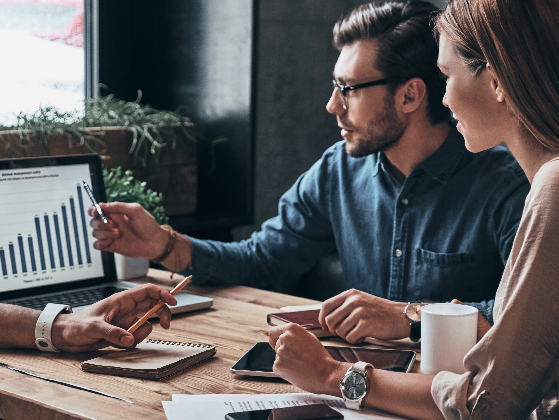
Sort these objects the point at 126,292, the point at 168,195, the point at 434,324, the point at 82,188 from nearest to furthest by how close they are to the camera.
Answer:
1. the point at 434,324
2. the point at 126,292
3. the point at 82,188
4. the point at 168,195

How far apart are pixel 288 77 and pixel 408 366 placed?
6.29ft

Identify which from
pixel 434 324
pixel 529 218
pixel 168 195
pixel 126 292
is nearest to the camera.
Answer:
pixel 529 218

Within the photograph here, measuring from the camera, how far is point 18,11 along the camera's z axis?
9.19 ft

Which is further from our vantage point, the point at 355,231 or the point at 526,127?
the point at 355,231

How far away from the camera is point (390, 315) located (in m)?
1.53

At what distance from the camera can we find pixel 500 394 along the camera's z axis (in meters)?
1.05

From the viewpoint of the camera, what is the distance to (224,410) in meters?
1.17

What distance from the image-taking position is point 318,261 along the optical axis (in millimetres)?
2326

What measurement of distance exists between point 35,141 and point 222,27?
89cm

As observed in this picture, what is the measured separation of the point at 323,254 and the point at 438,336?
3.21 feet

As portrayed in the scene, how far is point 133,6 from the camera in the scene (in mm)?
3090

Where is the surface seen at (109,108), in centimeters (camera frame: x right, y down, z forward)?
(-61, -37, 277)

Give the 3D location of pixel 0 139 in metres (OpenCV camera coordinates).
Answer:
(-0.83, -0.21, 2.32)

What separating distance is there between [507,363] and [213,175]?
2.11 meters

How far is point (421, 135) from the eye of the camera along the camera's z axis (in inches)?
80.0

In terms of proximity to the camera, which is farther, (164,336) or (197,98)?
(197,98)

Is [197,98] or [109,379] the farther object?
[197,98]

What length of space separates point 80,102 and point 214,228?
0.69 metres

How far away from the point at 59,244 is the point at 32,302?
169 millimetres

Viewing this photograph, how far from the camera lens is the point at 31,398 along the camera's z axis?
1215 millimetres

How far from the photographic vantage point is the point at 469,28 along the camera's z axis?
1.26 metres

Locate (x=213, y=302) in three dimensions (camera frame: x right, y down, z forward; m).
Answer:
(-0.16, 0.23, 1.86)
